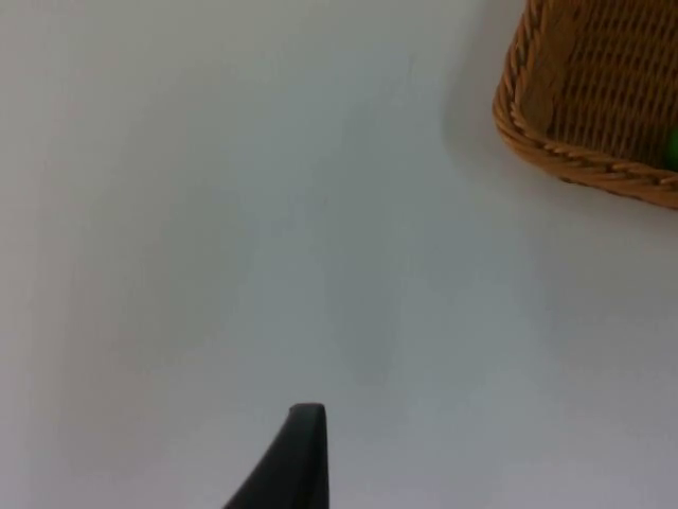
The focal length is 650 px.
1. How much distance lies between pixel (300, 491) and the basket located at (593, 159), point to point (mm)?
282
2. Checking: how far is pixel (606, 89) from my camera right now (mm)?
390
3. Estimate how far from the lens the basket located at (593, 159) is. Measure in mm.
324
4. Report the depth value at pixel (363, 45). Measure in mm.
424
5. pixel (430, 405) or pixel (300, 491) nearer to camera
pixel (300, 491)
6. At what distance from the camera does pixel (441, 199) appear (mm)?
393
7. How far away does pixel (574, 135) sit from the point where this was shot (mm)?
386
